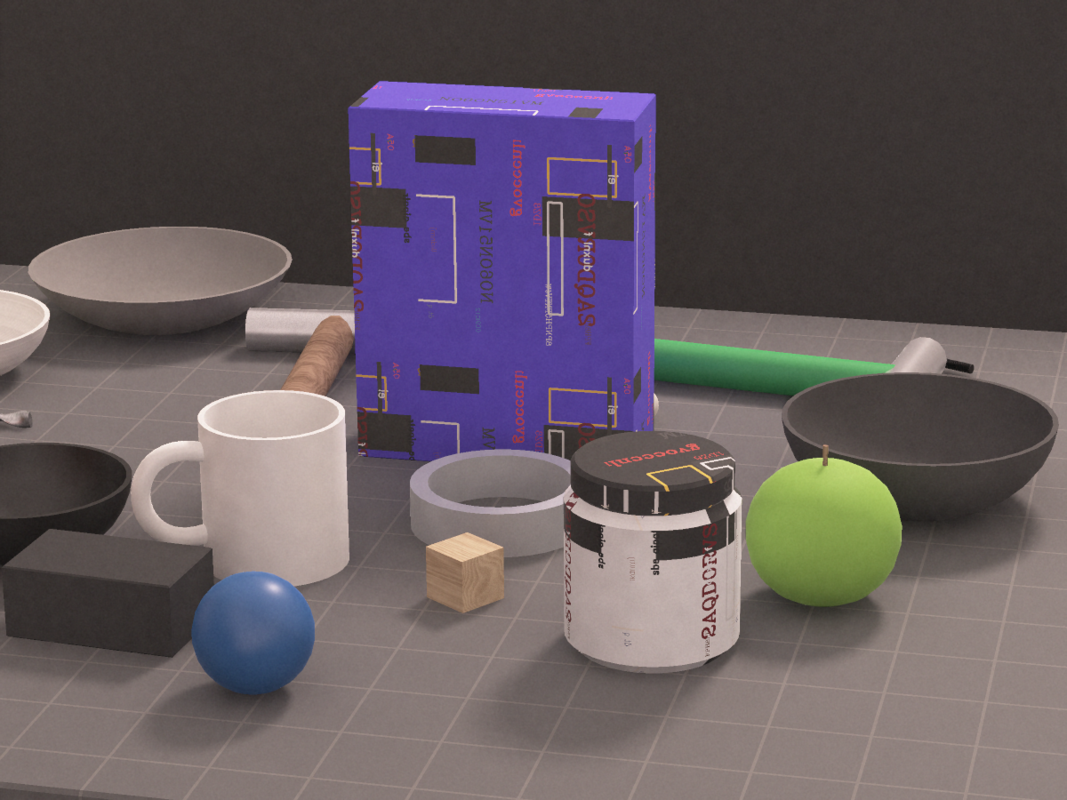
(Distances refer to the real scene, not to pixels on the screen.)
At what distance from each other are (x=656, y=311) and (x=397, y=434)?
30.9 cm

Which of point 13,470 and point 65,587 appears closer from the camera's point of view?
point 65,587

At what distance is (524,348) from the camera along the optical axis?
163.0 centimetres

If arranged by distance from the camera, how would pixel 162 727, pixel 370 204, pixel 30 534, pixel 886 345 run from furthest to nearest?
1. pixel 886 345
2. pixel 370 204
3. pixel 30 534
4. pixel 162 727

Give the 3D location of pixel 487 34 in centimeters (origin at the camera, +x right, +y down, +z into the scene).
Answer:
(-3.3, -26.5, 216.2)

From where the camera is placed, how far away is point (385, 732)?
4.405 feet

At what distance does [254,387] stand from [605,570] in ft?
1.510

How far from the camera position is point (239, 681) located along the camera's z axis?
135.9cm

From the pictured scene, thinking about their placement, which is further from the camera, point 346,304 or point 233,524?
point 346,304

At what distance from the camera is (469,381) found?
1.644 metres

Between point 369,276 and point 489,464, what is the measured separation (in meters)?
0.126

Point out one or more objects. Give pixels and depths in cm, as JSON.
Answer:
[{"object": "jar", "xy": [652, 551], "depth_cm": 137.2}, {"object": "ball", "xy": [252, 632], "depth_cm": 134.9}]

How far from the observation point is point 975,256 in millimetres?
2132

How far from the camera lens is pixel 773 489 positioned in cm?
145.3

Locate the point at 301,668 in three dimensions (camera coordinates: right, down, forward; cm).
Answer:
(-10.6, 12.3, 137.2)

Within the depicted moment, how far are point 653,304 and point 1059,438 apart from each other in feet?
0.804

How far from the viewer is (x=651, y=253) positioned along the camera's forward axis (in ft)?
5.410

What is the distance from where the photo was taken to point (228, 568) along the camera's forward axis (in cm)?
150.4
